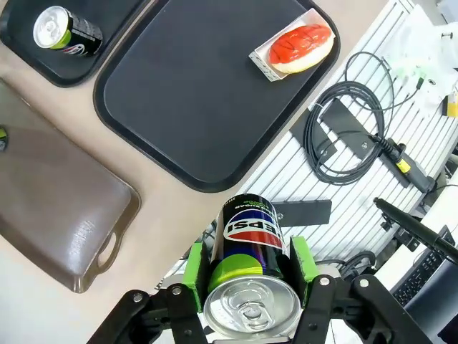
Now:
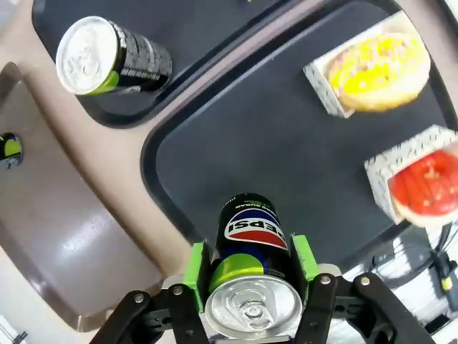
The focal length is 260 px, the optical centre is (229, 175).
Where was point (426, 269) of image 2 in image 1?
[377, 158]
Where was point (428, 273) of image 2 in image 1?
[382, 163]
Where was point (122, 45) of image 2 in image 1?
[70, 16]
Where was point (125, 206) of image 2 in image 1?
[90, 143]
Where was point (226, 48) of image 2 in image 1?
[134, 13]
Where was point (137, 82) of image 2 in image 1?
[81, 42]
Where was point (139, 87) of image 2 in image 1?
[83, 46]
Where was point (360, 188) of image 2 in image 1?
[253, 74]
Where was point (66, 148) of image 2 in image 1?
[41, 117]
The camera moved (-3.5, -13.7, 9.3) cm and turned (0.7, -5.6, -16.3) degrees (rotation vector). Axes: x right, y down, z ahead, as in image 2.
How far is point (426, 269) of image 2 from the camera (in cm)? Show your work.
Same point in image 1: (377, 158)
Lens distortion: too large to triangulate
Estimated depth ≈ 45.4 cm
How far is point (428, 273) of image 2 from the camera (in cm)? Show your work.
Same point in image 1: (382, 163)
Lens distortion: too large to triangulate
Estimated depth ≈ 45.8 cm
